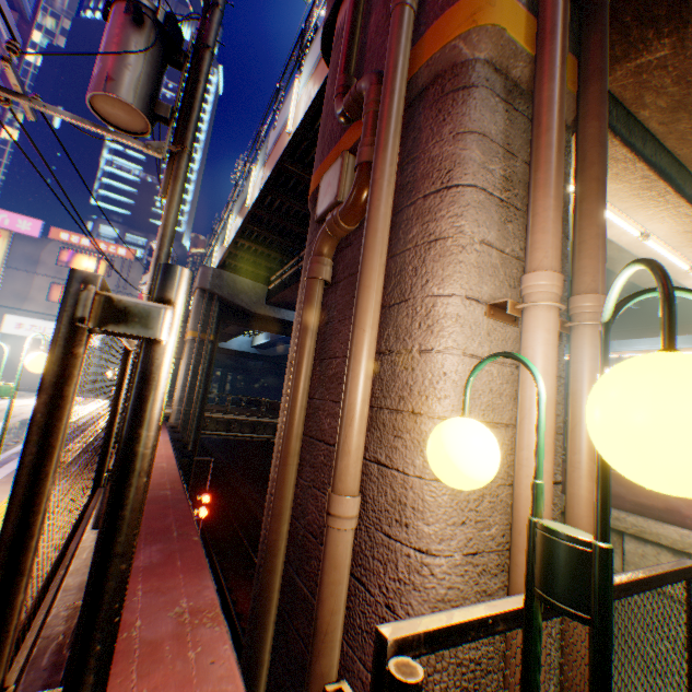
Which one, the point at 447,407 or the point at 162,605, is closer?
the point at 162,605

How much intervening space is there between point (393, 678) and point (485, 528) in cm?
158

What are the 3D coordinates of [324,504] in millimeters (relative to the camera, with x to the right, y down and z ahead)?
(-189, 1368, 3024)

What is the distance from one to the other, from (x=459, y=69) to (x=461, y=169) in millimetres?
854

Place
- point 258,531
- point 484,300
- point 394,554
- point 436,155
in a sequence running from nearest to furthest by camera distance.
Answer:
point 394,554 → point 484,300 → point 436,155 → point 258,531

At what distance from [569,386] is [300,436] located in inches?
86.9

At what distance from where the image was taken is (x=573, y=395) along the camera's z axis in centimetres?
233

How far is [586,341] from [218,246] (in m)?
24.3

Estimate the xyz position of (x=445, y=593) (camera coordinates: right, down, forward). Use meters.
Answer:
(0.57, 1.43, 2.02)

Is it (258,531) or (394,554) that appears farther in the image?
(258,531)

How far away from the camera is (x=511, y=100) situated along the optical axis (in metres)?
2.68

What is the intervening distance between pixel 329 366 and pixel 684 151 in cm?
745

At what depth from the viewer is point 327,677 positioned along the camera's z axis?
2076 mm

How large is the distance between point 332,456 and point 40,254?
116 ft

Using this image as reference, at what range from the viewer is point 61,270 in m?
28.1

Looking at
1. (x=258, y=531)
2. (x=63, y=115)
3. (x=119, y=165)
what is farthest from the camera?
(x=119, y=165)

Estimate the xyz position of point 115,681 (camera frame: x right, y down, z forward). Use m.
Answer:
(-0.77, 1.11, 1.16)

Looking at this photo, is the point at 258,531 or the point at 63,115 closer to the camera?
the point at 63,115

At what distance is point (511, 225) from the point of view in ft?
8.41

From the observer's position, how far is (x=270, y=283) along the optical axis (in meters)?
23.3

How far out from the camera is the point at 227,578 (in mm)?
17297

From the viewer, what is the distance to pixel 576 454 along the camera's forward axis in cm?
225

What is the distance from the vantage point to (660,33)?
4.36 meters
